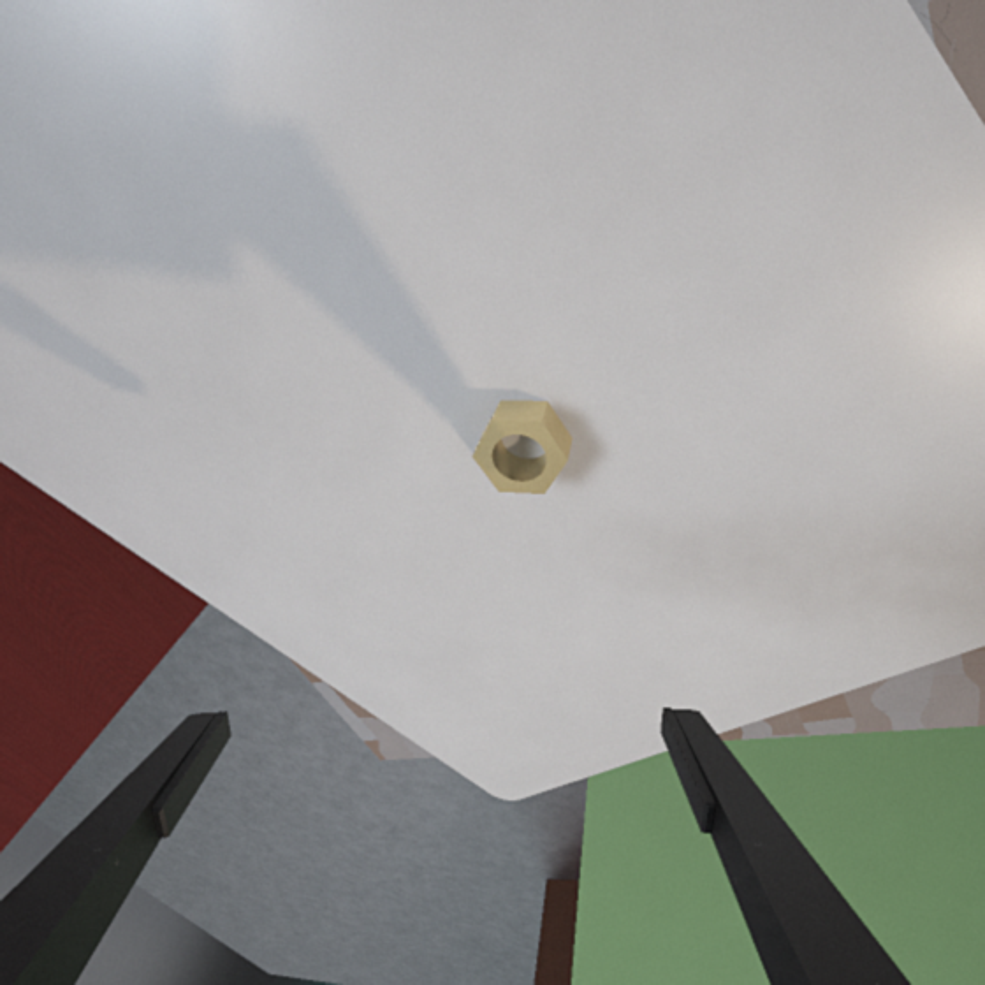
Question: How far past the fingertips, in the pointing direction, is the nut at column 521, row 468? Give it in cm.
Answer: 7.7 centimetres.

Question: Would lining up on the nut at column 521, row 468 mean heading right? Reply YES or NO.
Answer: YES.

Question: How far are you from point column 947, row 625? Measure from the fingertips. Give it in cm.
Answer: 17.7 centimetres.

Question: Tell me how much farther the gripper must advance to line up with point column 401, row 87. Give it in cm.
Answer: 5.8 centimetres.

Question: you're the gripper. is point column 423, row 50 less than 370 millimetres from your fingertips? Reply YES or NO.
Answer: YES.

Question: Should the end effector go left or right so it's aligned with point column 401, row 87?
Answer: Left.

